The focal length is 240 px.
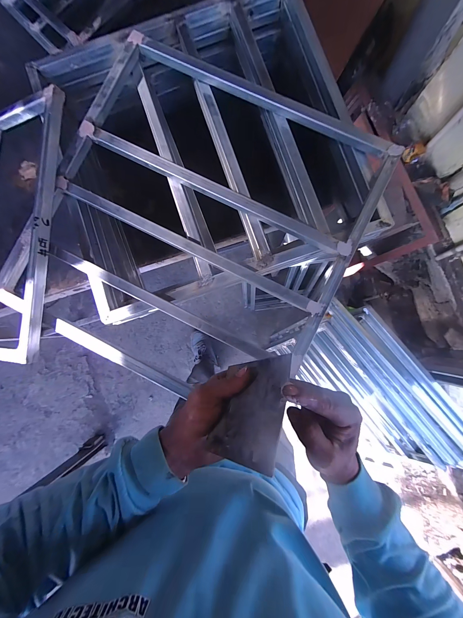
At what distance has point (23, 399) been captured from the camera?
136.0 cm

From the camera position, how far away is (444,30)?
665 millimetres

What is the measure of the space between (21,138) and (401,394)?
1303 mm

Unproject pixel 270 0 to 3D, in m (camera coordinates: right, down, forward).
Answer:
(0.079, -0.623, 0.491)

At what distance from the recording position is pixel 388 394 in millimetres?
788

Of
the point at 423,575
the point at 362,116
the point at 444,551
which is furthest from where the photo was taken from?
the point at 444,551

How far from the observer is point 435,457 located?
761 mm

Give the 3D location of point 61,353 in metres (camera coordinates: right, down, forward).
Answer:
(-0.937, 0.245, 1.337)

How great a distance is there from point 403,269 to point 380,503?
1013 mm

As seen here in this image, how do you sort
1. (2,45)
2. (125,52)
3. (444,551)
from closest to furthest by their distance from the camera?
(125,52)
(2,45)
(444,551)

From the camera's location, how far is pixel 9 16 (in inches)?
25.52

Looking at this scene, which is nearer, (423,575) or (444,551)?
(423,575)

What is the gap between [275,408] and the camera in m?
0.25

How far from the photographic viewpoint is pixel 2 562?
0.749 feet

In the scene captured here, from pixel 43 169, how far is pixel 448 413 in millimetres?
1193

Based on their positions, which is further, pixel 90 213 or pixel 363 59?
pixel 363 59

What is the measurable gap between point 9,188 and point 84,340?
1.527ft

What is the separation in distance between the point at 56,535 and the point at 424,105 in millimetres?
1245

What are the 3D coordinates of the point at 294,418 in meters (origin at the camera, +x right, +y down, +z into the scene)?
(0.069, 0.120, 0.266)

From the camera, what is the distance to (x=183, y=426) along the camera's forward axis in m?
0.28

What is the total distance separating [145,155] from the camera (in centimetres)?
43.8

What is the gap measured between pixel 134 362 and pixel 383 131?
1.00 m

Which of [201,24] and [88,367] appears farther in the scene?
[88,367]
